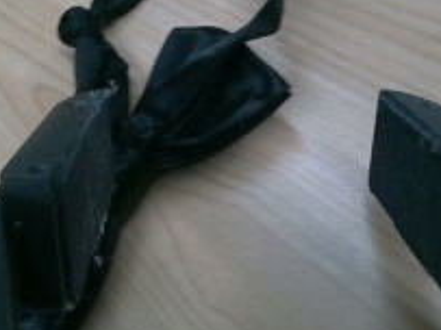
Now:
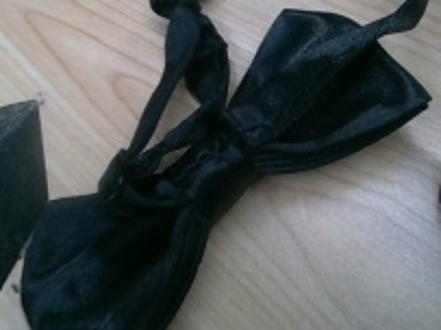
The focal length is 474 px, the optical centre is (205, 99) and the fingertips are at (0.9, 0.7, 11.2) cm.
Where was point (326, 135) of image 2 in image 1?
[210, 129]
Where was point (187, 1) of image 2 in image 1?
[91, 30]
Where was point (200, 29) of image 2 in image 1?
[103, 53]
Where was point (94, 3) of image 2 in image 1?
[27, 21]
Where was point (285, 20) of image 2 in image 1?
[175, 37]
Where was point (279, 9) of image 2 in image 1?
[170, 29]
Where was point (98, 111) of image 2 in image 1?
[19, 119]
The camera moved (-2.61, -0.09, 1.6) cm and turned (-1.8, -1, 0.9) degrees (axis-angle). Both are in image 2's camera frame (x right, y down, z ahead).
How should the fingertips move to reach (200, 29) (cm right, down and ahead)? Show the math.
Match in image 1: (103, 53)
Lens distortion: small
With the camera's turn undone = (103, 53) rotated by (1.8, 1, -0.9) degrees = (110, 40)
Parallax in x = 110 - 200 = -90 px
Pixels from centre = 110 - 205 = -95 px
Depth = (focal length * move right - pixels from centre * move ahead) / parallax = (474 * (-2.61) - (-95) * 1.6) / (-90) = (-1237.14 - (-152)) / (-90) = -1085.14 / (-90) = 12.1 cm
Right of the camera = (x - centre x) * depth / focal length = (200 - 205) * 12.1 / 474 = -0.1 cm
Down from the camera = (y - centre y) * depth / focal length = (29 - 99) * 12.1 / 474 = -1.8 cm
Offset = (right, down, depth) - fingertips = (-0.1, -1.8, 12.1) - (0.9, 0.7, 11.2) = (-1.0, -2.5, 0.9) cm
Would the fingertips close on that exact spot? no
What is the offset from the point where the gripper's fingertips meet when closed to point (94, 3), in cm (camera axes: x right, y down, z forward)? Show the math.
Match in image 1: (27, 21)
Lens distortion: small
With the camera's turn undone = (27, 21) rotated by (1.8, 1, -0.9) degrees = (34, 9)
Parallax in x = 34 - 94 = -60 px
Pixels from centre = 34 - 205 = -171 px
Depth = (focal length * move right - pixels from centre * move ahead) / parallax = (474 * (-2.61) - (-171) * 1.6) / (-60) = (-1237.14 - (-273.6)) / (-60) = -963.54 / (-60) = 16.1 cm
Right of the camera = (x - centre x) * depth / focal length = (94 - 205) * 16.1 / 474 = -3.8 cm
Down from the camera = (y - centre y) * depth / focal length = (3 - 99) * 16.1 / 474 = -3.3 cm
Offset = (right, down, depth) - fingertips = (-3.8, -3.3, 16.1) - (0.9, 0.7, 11.2) = (-4.7, -4.0, 4.9) cm
Would the fingertips close on that exact spot? no
